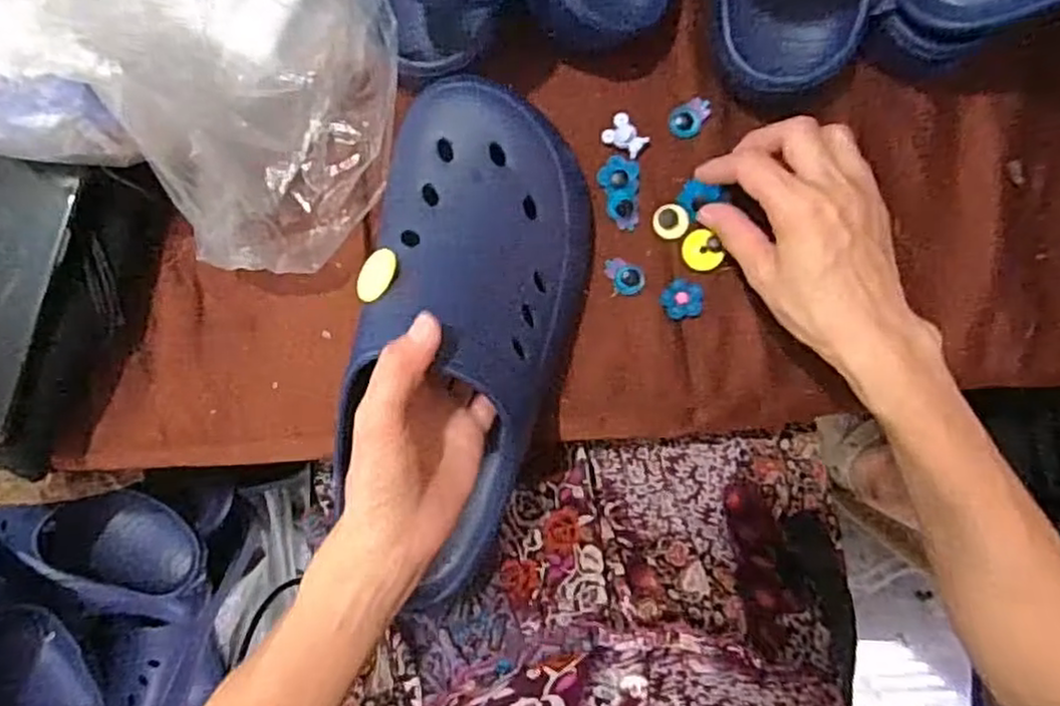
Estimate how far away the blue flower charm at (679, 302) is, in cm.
44.0
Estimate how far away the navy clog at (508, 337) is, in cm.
40.0
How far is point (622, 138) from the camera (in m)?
0.43
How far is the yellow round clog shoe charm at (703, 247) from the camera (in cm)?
43.6
